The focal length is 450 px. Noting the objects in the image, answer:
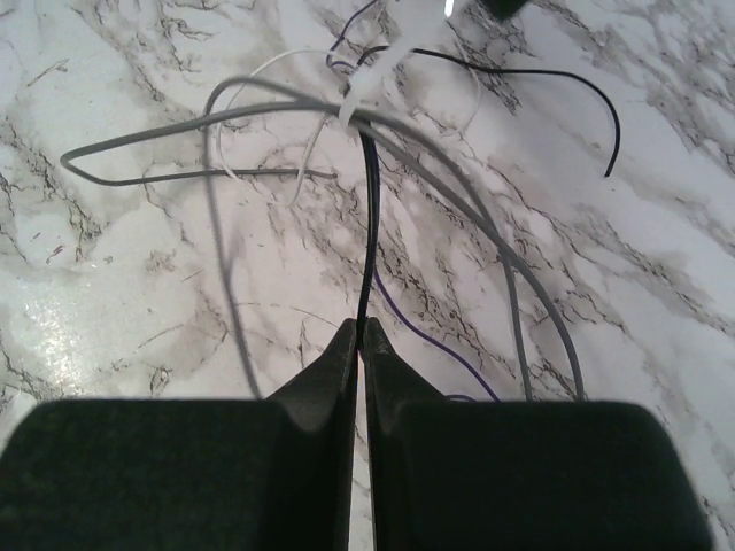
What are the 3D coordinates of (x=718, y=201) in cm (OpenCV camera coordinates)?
(22.3, -4.9, 28.6)

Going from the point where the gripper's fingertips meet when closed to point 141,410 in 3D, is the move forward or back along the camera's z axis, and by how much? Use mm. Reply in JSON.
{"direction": "back", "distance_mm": 116}

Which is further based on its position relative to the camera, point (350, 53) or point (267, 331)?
point (350, 53)

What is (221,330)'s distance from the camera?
0.743 feet

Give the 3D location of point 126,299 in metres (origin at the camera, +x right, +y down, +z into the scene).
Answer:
(-0.123, 0.011, 0.228)

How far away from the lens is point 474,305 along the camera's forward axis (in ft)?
0.80

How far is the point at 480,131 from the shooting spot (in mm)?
287

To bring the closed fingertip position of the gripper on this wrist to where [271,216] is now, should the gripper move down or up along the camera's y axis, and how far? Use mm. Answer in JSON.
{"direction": "up", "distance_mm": 52}

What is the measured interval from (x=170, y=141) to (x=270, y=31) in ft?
0.35

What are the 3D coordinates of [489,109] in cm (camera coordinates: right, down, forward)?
(7.9, -11.0, 29.5)

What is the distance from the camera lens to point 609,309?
251 millimetres

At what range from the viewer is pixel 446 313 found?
0.791 ft

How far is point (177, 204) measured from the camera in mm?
249

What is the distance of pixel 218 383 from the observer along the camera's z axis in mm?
217

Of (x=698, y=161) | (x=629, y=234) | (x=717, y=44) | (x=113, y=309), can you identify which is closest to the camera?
(x=113, y=309)

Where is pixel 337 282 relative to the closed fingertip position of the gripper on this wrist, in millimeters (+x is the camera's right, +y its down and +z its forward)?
(-12, -15, 93)

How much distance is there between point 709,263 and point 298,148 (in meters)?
0.26

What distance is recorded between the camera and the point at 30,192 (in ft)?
0.80

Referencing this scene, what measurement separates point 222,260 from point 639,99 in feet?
0.98

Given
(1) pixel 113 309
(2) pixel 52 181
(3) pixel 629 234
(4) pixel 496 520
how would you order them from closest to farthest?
(4) pixel 496 520 → (1) pixel 113 309 → (2) pixel 52 181 → (3) pixel 629 234

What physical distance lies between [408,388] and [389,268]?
160mm

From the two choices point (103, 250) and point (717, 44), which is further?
point (717, 44)

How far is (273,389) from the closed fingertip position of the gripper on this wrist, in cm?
8.9

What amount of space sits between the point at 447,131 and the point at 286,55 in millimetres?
117

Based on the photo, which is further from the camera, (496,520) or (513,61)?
(513,61)

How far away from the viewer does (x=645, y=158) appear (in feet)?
0.96

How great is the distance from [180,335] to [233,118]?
0.14 metres
